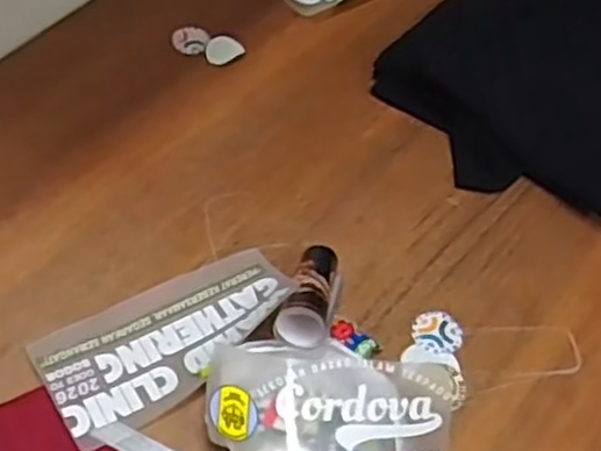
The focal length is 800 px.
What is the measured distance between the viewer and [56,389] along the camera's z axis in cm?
78.4

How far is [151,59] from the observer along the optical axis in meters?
1.133

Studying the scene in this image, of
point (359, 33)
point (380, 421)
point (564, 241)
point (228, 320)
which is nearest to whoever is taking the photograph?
point (380, 421)

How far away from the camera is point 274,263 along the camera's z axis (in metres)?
0.917

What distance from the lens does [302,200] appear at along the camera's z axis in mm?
978

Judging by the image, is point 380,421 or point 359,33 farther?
point 359,33

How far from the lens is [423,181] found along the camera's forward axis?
1.014 metres

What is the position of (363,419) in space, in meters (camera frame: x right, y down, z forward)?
(0.061, 0.189, 0.771)

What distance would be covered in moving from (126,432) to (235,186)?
0.341 meters

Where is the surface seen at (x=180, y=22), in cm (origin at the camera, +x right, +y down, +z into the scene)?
(-17.7, -29.6, 118.8)

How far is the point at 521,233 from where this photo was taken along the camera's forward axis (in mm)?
977

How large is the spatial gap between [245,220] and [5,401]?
340mm

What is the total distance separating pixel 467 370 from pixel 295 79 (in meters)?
0.476

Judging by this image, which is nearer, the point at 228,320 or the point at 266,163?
the point at 228,320

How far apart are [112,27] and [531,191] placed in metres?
0.642

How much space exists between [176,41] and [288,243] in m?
0.395

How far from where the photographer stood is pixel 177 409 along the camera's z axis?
0.796 meters

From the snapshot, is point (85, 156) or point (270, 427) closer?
point (270, 427)

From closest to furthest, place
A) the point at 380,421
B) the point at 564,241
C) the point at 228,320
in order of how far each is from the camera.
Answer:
the point at 380,421 < the point at 228,320 < the point at 564,241

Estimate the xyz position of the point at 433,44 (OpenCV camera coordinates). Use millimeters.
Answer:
(184, -251, 1143)

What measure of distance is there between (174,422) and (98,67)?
55.6 cm

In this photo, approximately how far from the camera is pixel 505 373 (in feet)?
2.831

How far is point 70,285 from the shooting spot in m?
0.873
